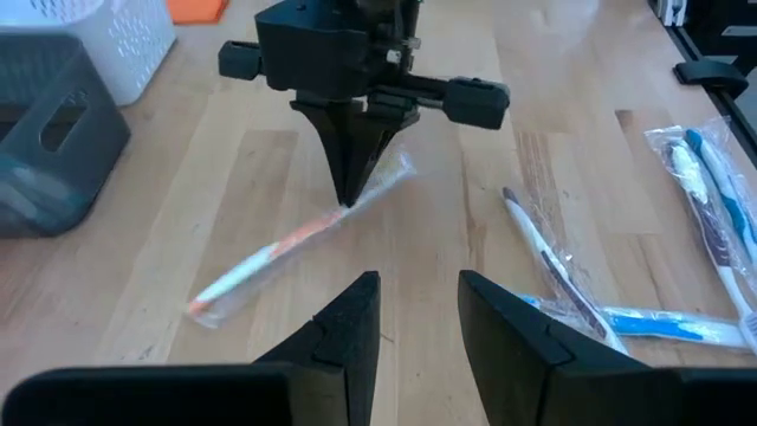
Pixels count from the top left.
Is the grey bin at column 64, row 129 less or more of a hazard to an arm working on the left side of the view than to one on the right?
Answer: more
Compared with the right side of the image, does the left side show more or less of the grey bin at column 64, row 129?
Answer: more
